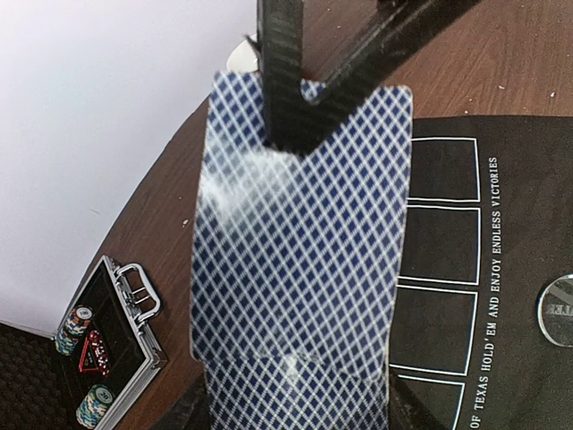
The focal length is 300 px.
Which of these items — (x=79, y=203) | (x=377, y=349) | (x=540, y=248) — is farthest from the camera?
(x=79, y=203)

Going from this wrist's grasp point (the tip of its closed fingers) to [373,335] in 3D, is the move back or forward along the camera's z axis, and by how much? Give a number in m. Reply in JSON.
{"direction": "back", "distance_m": 0.019}

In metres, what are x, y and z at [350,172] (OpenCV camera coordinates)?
(0.015, -0.014, 0.079)

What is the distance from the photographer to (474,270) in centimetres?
22.5

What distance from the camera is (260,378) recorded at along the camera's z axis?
74mm

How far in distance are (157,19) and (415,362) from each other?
22.88 inches

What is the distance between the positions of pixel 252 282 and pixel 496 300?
22.7cm

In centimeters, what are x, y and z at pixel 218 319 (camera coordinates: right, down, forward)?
(-2.1, 2.6, 7.7)

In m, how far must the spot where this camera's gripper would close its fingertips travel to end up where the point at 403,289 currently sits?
0.179

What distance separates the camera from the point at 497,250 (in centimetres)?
22.2

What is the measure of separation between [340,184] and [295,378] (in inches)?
2.10

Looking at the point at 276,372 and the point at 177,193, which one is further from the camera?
the point at 177,193

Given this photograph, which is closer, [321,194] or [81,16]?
[321,194]

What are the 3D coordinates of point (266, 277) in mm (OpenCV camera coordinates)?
(-7, 14, 77)

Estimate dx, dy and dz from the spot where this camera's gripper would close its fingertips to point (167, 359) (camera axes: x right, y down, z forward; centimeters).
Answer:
(-15.6, 11.3, 22.6)

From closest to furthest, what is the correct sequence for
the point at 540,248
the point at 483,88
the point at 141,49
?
the point at 540,248 < the point at 483,88 < the point at 141,49

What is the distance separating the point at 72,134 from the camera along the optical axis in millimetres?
376

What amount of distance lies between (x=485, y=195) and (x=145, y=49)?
1.710ft

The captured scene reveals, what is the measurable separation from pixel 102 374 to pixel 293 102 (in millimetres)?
449

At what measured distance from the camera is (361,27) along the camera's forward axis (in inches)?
16.59

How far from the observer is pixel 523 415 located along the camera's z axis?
158 mm

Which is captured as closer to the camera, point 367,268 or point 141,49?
point 367,268

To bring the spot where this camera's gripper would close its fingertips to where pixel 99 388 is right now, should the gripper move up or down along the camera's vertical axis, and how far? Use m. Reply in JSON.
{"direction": "down", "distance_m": 0.174}

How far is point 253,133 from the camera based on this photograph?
0.264 ft

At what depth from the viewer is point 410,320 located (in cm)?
23.3

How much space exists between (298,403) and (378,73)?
9.2cm

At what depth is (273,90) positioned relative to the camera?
73 mm
